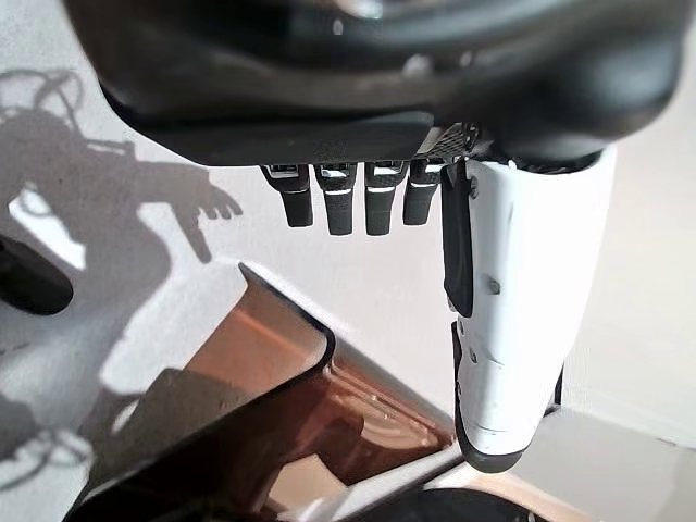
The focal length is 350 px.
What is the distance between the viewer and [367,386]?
0.35m

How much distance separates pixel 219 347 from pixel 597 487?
1.28 m

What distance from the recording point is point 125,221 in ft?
1.67

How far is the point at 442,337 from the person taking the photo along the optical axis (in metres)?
1.03

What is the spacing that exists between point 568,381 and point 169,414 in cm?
165.2

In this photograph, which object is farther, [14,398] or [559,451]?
[559,451]

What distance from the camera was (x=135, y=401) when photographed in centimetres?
52.6

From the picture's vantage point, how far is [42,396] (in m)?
0.46

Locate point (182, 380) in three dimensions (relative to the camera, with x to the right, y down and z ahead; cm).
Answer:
(-28.3, 20.4, 56.7)

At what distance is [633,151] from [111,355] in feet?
5.46

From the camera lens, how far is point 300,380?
1.052 feet

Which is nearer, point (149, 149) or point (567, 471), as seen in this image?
point (149, 149)

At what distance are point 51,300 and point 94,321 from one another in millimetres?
63

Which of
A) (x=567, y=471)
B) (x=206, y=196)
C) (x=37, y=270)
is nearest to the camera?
(x=37, y=270)

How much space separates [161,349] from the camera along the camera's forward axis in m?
0.55

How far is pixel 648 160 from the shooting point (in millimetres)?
1268

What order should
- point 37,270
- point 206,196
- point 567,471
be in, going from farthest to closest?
1. point 567,471
2. point 206,196
3. point 37,270

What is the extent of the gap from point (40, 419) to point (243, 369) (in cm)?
27.3

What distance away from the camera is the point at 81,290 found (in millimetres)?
479

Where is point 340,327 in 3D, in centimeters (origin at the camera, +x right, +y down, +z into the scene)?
(-3.8, 16.5, 78.1)

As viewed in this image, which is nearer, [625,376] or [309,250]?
[309,250]

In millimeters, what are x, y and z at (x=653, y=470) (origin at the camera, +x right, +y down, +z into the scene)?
(1038, 765, 1229)

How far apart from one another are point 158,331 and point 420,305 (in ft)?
2.09
